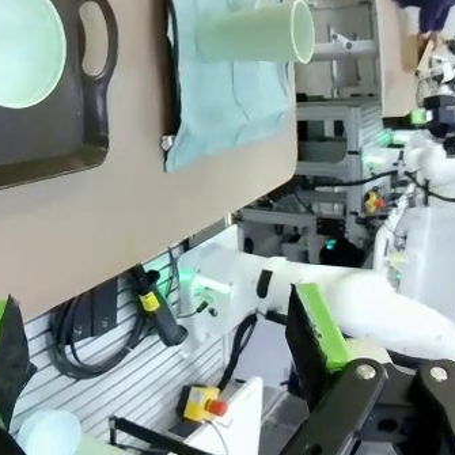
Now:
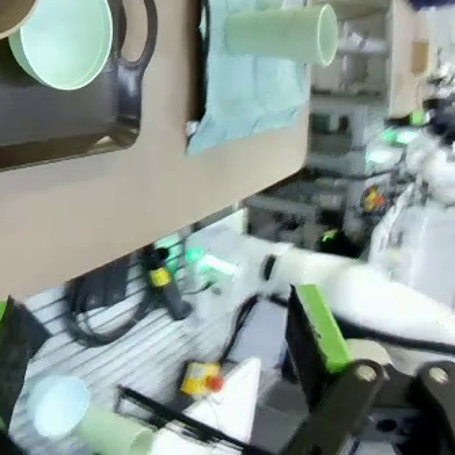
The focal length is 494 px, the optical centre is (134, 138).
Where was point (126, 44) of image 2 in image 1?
[87, 57]
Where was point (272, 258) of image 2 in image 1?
[268, 273]
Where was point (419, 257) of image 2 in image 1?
[424, 257]
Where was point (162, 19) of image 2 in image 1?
[124, 29]
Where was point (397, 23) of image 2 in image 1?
[382, 19]
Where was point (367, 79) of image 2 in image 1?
[360, 82]
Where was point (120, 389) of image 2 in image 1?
[115, 420]
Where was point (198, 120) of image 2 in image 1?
[174, 133]
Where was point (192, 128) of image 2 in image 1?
[168, 142]
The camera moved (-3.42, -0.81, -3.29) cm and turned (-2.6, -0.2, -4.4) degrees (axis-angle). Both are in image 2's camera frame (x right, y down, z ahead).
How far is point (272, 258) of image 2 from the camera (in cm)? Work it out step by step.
In image 1: (268, 273)
Lens distortion: too large to triangulate
Depth by eye ≈ 97.0 cm
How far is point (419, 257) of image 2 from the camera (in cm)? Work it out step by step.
In image 1: (424, 257)
Lens distortion: too large to triangulate
Depth by eye ≈ 219.1 cm
